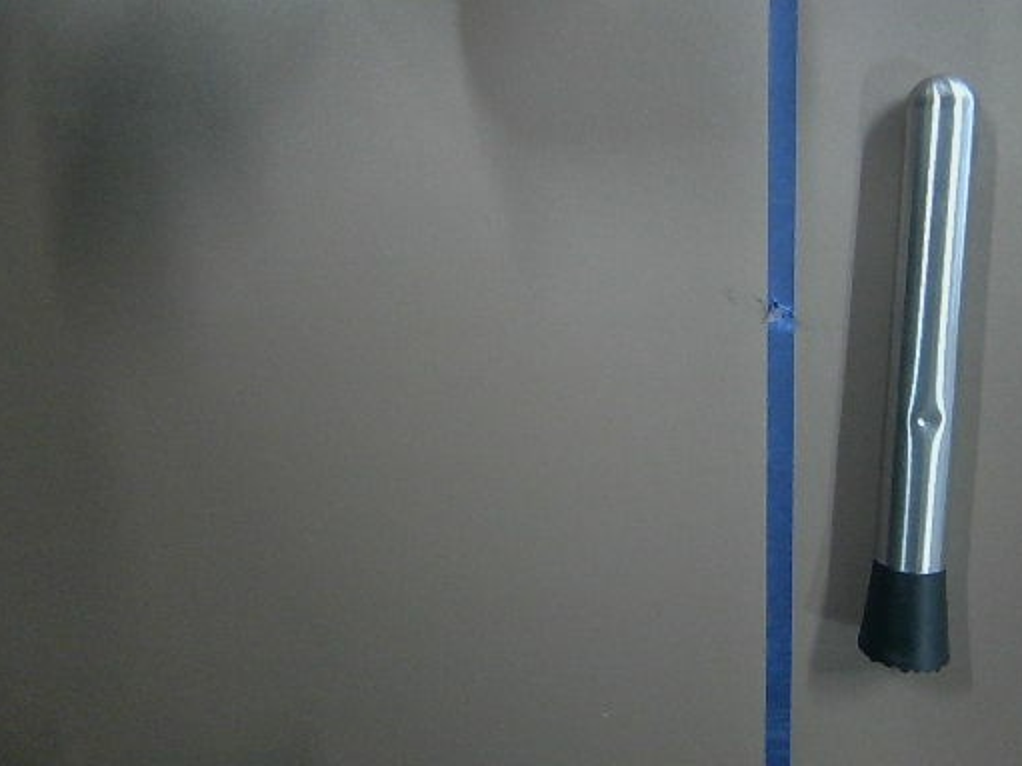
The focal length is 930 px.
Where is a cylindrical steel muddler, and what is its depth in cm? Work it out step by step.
Position in the image: (929, 367)
Edges: (902, 670), (931, 78)
Size in pixels = sqrt((931 - 902)^2 + (670 - 78)^2) = 593 px
Actual size ≈ 20.6 cm
Depth = focal length * actual size / size in pixels = 930 * 20.6 / 593 = 32.3 cm
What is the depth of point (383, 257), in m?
0.346
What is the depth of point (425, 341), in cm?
34.9
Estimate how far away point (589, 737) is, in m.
0.364
